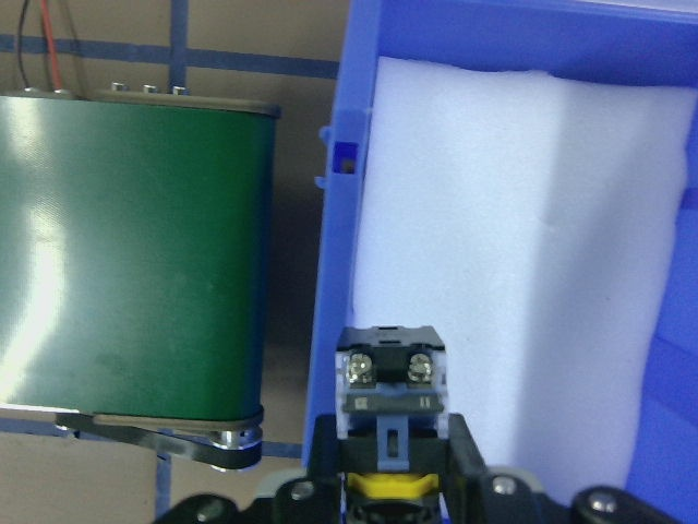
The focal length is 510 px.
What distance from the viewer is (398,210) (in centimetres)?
29.9

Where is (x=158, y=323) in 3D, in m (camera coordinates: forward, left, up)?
(0.245, 0.093, -0.030)

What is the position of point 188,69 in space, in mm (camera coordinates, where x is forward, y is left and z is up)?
(296, 95, 112)

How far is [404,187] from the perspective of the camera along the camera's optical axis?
0.297 metres

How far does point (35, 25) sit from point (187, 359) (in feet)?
0.712

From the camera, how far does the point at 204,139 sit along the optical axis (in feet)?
0.766

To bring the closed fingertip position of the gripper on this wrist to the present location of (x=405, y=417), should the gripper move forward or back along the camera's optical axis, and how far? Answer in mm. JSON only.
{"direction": "back", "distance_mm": 22}

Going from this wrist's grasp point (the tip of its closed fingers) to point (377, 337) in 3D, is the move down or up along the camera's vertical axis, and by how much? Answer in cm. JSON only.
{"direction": "up", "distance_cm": 3.5}

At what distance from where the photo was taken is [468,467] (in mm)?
123

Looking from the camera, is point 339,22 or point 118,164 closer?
point 118,164

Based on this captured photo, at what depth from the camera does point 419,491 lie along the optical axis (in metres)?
0.136

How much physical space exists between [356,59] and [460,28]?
89 millimetres

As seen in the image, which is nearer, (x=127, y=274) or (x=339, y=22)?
(x=127, y=274)

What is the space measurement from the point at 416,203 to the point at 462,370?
0.351 ft

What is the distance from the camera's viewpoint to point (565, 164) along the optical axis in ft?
0.968

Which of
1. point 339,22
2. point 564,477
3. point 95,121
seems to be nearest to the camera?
point 95,121

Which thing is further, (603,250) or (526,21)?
(603,250)

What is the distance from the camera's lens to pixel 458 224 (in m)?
0.301

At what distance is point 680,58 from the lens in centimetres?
26.2

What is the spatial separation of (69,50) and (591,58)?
0.964 feet

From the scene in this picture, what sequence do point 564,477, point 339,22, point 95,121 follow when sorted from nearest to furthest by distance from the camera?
point 95,121 → point 339,22 → point 564,477

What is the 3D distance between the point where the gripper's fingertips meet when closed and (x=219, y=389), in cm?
11.8

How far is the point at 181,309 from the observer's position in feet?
0.802

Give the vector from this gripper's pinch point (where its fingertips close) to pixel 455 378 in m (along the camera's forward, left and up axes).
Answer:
(0.153, -0.053, -0.014)

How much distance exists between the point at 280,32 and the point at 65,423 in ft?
0.802

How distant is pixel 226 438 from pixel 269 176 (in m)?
0.132

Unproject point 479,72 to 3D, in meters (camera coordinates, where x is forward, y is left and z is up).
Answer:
(0.287, -0.073, 0.107)
